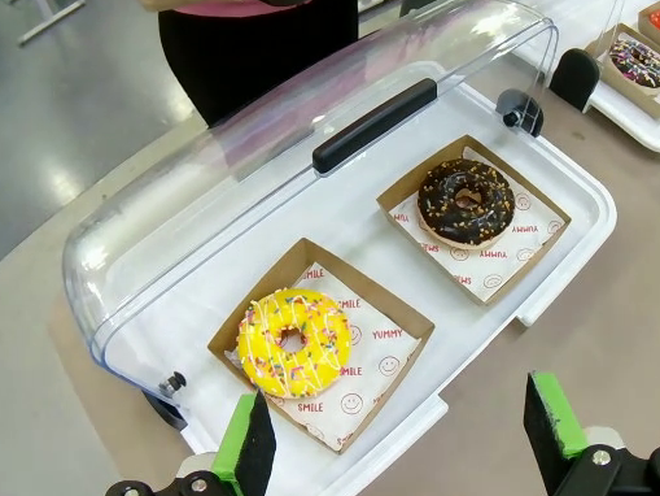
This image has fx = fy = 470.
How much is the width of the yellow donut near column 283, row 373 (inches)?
4 inches

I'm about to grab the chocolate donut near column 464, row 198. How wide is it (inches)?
4 inches

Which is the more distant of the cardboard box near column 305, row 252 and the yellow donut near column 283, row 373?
The cardboard box

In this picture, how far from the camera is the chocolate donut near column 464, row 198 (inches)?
17 inches

